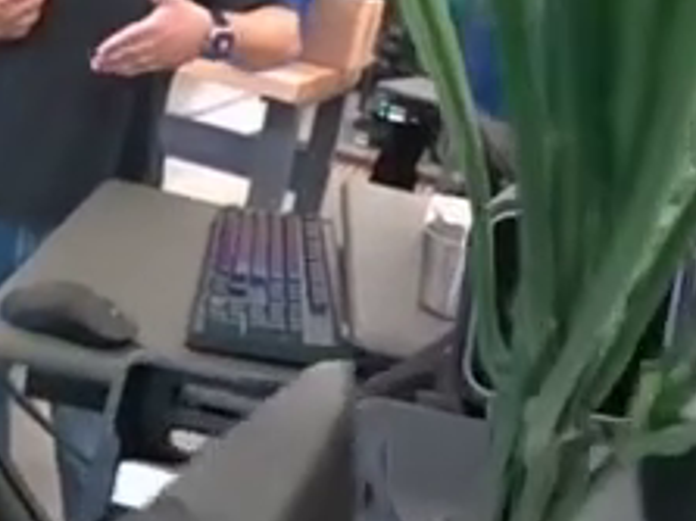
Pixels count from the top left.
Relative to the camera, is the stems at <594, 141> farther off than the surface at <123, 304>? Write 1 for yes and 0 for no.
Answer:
0
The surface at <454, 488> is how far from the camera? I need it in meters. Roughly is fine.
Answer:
approximately 0.19m
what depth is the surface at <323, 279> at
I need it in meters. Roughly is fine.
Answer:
approximately 1.17m
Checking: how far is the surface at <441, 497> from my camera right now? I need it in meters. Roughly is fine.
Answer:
approximately 0.19m
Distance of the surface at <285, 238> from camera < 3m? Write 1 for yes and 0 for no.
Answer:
1
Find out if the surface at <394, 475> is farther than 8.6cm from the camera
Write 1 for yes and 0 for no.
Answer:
1
